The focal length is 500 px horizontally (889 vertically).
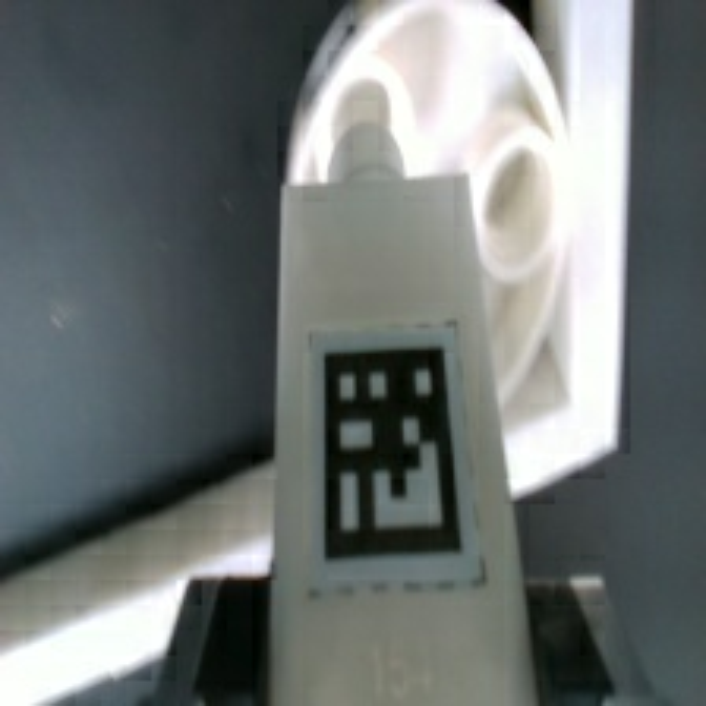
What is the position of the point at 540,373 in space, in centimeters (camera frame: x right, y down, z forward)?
(7.8, 0.6, 21.4)

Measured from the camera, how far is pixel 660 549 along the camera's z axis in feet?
0.887

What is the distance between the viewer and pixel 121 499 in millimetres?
225

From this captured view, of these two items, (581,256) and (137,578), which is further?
(137,578)

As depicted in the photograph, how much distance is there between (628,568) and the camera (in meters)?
0.272

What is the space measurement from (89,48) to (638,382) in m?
0.245

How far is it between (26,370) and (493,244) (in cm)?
19.1

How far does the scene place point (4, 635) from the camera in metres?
0.210

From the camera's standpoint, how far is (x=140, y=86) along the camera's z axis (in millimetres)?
179

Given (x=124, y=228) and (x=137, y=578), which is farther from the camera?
(x=137, y=578)

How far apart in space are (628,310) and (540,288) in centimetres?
6.5

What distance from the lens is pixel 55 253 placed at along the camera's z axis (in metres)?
0.192

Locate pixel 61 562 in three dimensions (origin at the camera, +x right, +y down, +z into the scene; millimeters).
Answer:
(-134, 55, 226)

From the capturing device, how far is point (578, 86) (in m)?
0.166

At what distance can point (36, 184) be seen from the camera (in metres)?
0.184

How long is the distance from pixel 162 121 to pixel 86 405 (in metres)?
0.079

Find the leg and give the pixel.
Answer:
[386,395]
